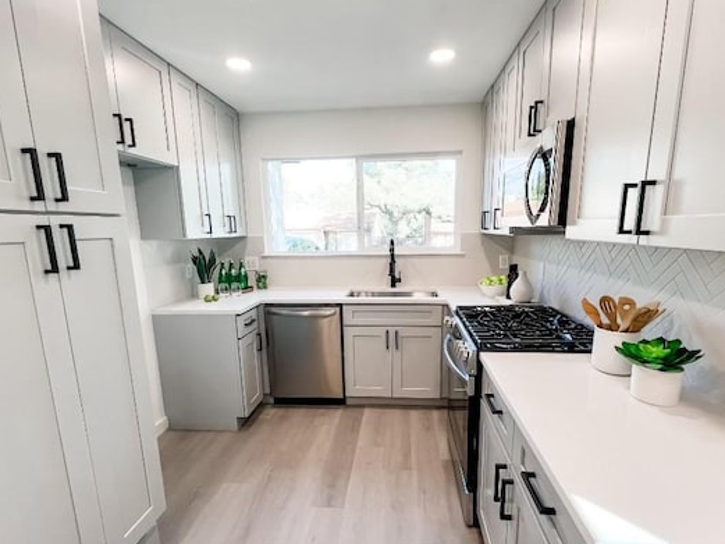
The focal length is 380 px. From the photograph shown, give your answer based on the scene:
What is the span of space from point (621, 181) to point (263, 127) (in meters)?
3.05

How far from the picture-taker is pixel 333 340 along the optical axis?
9.80ft

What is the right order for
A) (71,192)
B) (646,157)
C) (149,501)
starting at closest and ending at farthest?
(646,157) → (71,192) → (149,501)

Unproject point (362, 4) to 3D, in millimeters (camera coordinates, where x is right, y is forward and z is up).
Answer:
(5, 1832, 1237)

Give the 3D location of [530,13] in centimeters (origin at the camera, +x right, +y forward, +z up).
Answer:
(82, 188, 125)

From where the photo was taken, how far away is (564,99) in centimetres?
158

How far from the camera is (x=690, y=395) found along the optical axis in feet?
3.63

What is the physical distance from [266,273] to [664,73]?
3.18m

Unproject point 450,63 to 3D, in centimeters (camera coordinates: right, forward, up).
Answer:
(57, 248, 133)

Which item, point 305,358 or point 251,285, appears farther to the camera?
point 251,285

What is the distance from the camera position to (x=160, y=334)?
2687 mm

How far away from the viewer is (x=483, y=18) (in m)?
1.95

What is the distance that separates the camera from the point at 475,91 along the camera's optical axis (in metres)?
2.98

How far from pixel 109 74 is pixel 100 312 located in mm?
1285

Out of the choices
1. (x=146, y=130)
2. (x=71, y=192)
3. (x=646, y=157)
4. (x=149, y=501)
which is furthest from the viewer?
(x=146, y=130)

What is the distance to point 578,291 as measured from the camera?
2.02m

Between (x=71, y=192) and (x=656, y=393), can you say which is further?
(x=71, y=192)

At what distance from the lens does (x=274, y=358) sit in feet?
9.96

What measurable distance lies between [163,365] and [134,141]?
4.99 feet

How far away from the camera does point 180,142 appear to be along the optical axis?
8.44ft

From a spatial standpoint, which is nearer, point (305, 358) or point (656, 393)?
point (656, 393)

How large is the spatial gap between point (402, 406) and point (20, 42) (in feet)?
9.53

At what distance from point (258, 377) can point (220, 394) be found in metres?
0.32
